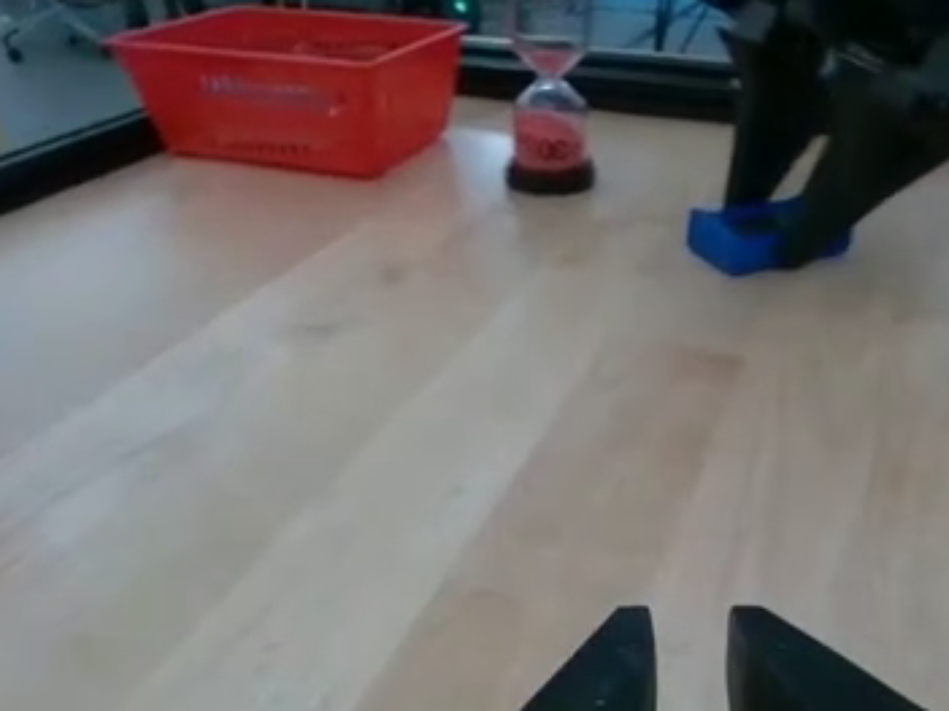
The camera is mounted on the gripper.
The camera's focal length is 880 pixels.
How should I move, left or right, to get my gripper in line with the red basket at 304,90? left
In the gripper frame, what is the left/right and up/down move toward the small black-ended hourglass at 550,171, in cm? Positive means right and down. (-3.6, -5.3)
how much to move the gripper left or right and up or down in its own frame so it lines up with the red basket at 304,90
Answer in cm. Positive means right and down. (-15.5, -9.0)
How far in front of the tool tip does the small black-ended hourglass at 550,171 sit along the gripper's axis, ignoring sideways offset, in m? 0.351
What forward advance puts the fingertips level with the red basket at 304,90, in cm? 36.2
